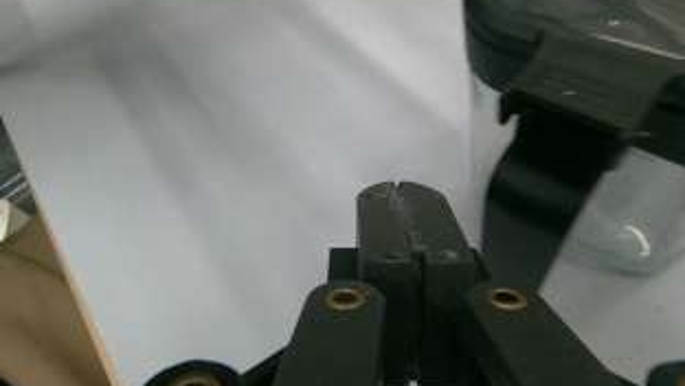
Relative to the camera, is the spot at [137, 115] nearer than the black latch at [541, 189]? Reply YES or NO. NO.
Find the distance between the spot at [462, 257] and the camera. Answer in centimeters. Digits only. 7.7
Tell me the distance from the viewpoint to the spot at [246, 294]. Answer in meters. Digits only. 0.180
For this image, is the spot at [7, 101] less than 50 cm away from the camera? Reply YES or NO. YES.
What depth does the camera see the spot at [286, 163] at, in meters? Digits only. 0.205
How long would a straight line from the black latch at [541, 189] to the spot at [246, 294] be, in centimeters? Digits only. 12.2
